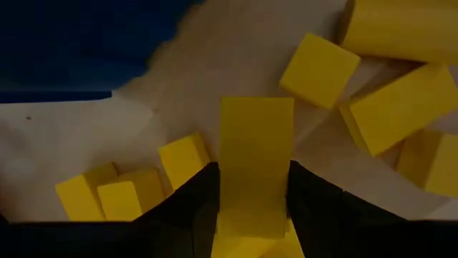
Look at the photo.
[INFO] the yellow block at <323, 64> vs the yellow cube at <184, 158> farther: The yellow cube
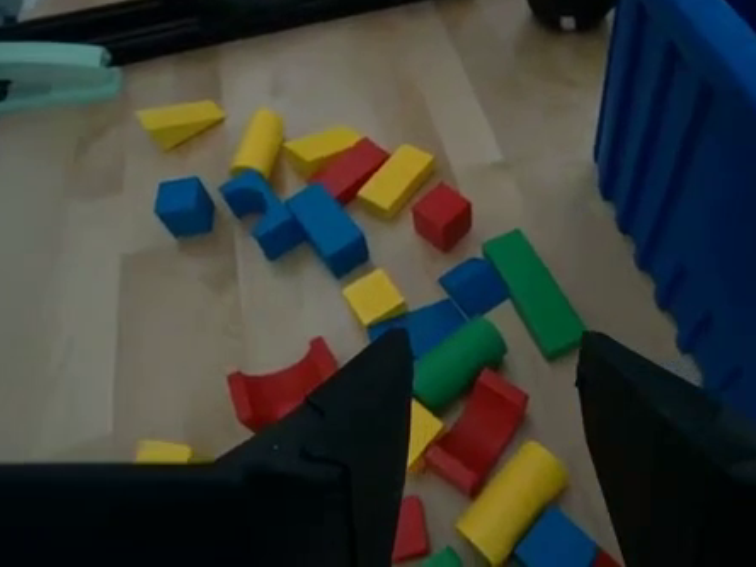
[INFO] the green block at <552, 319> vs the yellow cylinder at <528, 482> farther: The green block
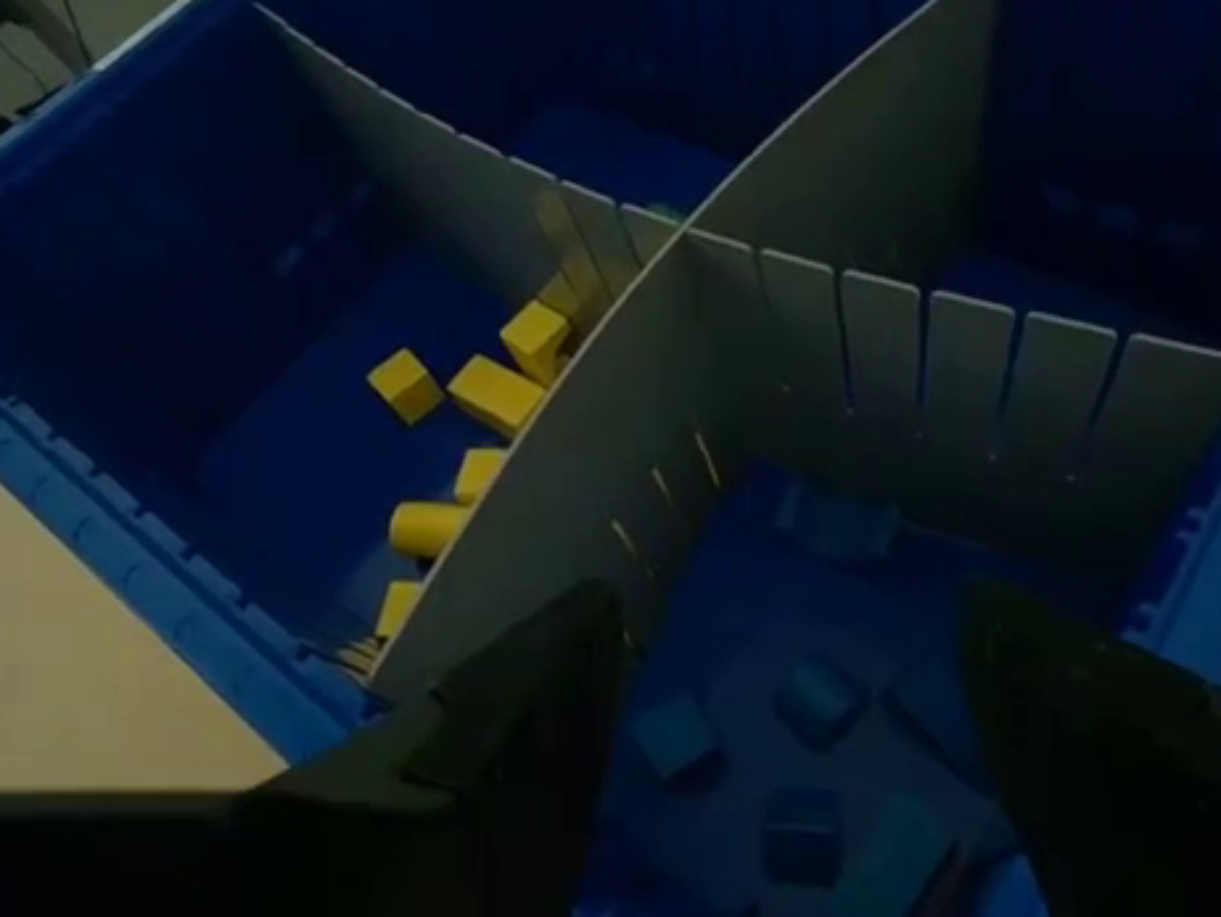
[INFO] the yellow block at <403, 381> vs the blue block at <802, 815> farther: The yellow block
